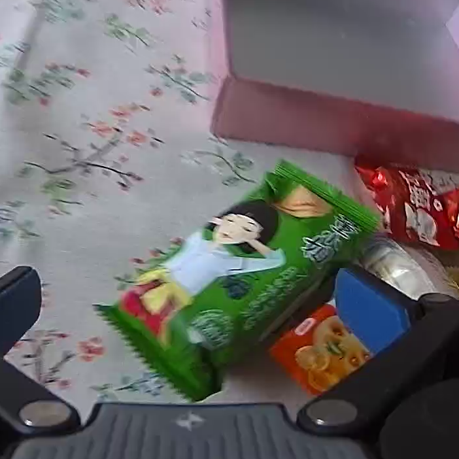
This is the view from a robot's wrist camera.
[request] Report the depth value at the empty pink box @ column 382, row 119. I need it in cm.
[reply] The distance between the lens and the empty pink box @ column 382, row 119 is 25.7 cm.
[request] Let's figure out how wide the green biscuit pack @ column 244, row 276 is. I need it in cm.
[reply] The estimated width of the green biscuit pack @ column 244, row 276 is 5.1 cm.
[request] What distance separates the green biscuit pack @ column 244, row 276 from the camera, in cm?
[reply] The range from the camera to the green biscuit pack @ column 244, row 276 is 17.4 cm.
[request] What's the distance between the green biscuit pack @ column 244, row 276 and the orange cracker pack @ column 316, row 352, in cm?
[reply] The green biscuit pack @ column 244, row 276 and the orange cracker pack @ column 316, row 352 sit about 3.9 cm from each other.
